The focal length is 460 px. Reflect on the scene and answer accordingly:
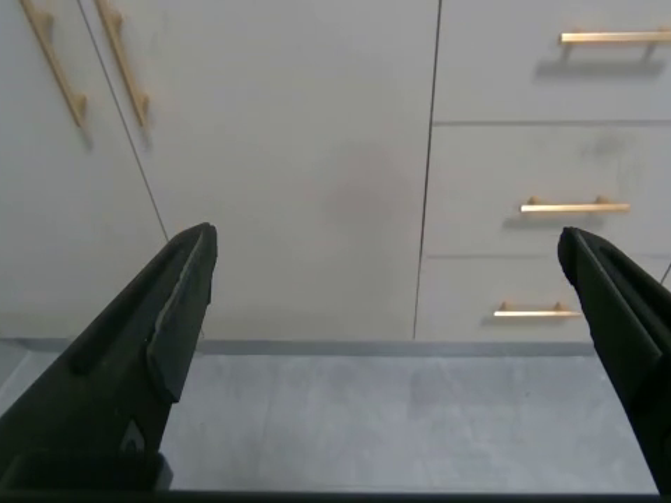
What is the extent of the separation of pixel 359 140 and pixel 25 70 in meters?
0.40

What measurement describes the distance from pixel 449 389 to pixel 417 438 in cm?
11.3

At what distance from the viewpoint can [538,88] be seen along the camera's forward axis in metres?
0.50

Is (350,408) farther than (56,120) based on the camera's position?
Yes

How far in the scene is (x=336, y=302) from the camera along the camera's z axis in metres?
0.75

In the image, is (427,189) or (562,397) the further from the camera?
(562,397)

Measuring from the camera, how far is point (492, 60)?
48.9 cm

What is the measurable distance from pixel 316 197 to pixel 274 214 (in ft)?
0.22

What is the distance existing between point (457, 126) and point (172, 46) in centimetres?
33.5

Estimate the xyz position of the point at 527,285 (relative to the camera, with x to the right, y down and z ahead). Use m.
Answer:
(0.301, 0.053, 0.699)

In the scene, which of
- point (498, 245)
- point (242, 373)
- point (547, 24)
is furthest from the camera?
point (242, 373)

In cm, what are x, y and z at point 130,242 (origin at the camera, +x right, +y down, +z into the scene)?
(-30.9, -1.4, 71.1)

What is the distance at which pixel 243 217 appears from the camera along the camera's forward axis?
65.9cm

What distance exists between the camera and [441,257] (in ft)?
2.21

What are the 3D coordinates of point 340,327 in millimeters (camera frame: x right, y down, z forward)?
(10, 132, 795)

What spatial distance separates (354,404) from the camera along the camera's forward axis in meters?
0.83

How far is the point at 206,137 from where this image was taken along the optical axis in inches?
22.93

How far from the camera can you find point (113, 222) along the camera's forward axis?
0.69 metres

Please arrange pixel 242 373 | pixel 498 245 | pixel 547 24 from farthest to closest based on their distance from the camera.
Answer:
pixel 242 373, pixel 498 245, pixel 547 24

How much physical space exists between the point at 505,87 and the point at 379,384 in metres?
0.56

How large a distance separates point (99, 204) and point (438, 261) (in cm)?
49.6

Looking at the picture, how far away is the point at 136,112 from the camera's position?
1.835ft

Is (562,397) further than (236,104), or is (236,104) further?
(562,397)
